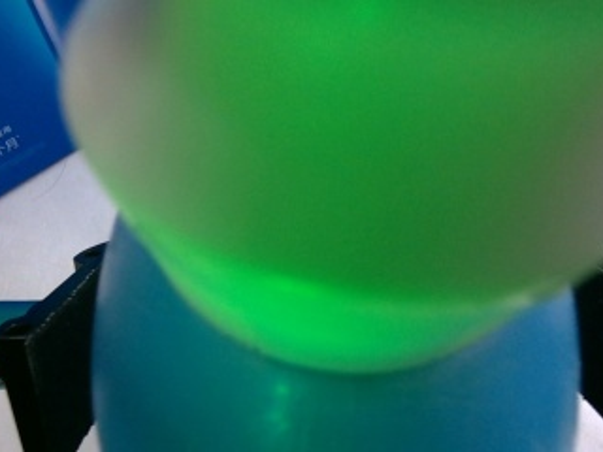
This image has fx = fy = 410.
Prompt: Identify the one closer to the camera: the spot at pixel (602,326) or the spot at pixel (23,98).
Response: spot at pixel (602,326)

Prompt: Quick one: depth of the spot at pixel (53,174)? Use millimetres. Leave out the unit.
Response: 245

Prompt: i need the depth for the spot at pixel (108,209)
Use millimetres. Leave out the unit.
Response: 234

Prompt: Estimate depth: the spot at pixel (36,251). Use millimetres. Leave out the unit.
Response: 219

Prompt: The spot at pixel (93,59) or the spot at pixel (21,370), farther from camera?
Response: spot at pixel (93,59)

